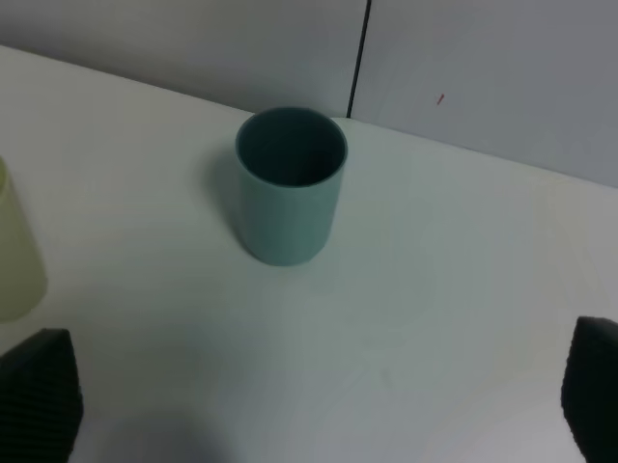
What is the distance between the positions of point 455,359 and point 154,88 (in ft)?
1.162

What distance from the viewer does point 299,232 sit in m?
0.378

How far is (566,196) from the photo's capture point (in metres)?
0.512

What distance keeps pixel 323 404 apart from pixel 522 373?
14.0cm

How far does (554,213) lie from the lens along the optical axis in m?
0.497

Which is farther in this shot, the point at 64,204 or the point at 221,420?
the point at 64,204

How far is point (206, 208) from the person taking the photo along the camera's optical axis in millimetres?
453

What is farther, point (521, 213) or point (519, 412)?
point (521, 213)

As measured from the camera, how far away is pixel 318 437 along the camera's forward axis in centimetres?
35.4

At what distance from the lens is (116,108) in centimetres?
51.8

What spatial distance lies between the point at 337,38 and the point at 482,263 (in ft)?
0.709

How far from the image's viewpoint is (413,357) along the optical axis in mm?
396

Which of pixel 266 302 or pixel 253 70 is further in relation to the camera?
pixel 253 70

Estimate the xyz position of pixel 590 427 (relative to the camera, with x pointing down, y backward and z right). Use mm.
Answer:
(38, -114, 54)

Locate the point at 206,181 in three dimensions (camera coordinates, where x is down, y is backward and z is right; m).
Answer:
(-0.041, -0.471, -0.084)

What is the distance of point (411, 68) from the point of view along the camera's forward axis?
476 mm

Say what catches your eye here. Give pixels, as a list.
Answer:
- teal cup (290, 188)

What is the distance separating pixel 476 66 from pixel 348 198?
0.141 meters
